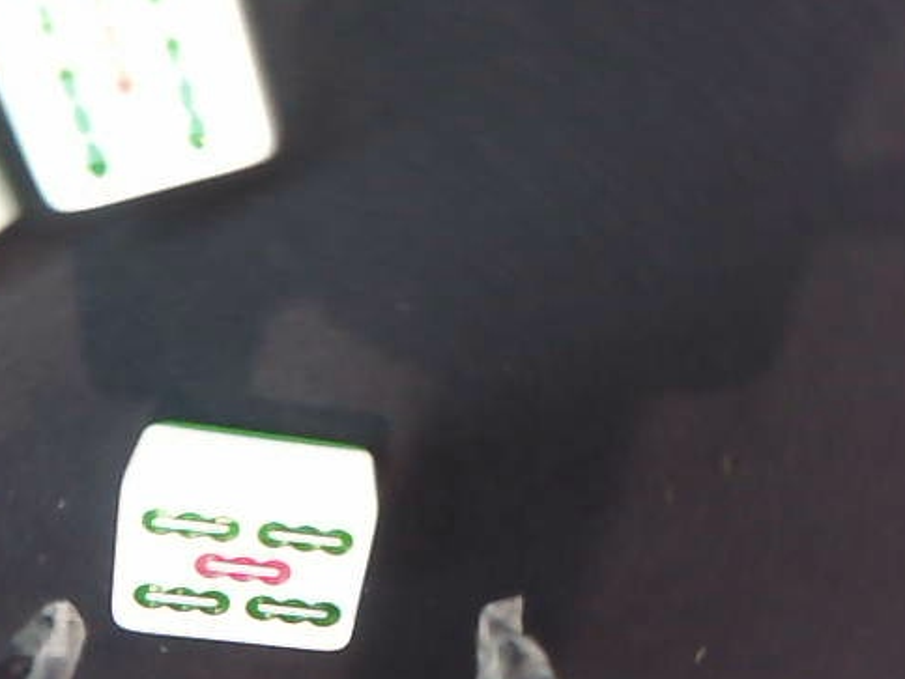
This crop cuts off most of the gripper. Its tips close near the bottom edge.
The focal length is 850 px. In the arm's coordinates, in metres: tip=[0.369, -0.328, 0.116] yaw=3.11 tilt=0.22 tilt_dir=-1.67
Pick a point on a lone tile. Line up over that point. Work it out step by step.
Lone tile: pixel (247, 535)
Spot straight below the gripper: (299, 403)
Offset right in the picture ≈ -0.007 m
Offset up in the picture ≈ -0.016 m
Picture right, in the arm's axes = (cos(yaw), sin(yaw)) = (cos(3.11), sin(3.11)) = (-1.000, 0.032)
Picture up, in the arm's axes = (-sin(yaw), cos(yaw)) = (-0.032, -1.000)
Move = offset right × picture right + offset up × picture up = -0.007 × (-1.000, 0.032) + (-0.016) × (-0.032, -1.000) = (0.008, 0.016) m
Target = tip + move = (0.369, -0.328) + (0.008, 0.016) = (0.377, -0.312) m
Distance to move = √(0.008² + 0.016²) = 0.018 m
Lined up before the move (within 0.02 m)? 0.018 < 0.02, so yes
